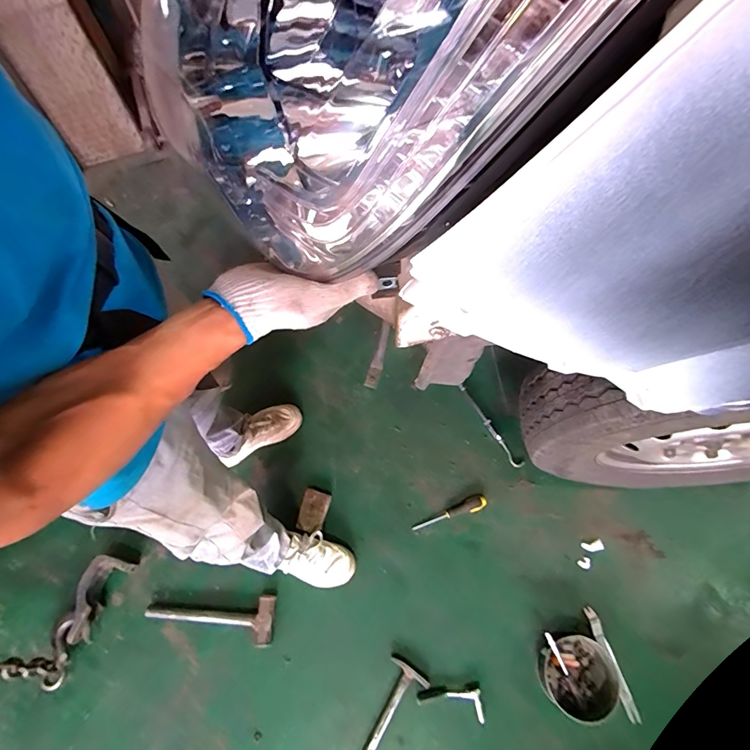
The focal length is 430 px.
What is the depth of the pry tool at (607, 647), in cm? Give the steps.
Edge pixels: (587, 605), (637, 725)
True size across the view ≈ 29.4 cm
Apparent size = sqrt((637 - 587)^2 + (725 - 605)^2) = 130 px
Depth = focal length * true size / apparent size = 430 * 29.4 / 130 = 97.2 cm
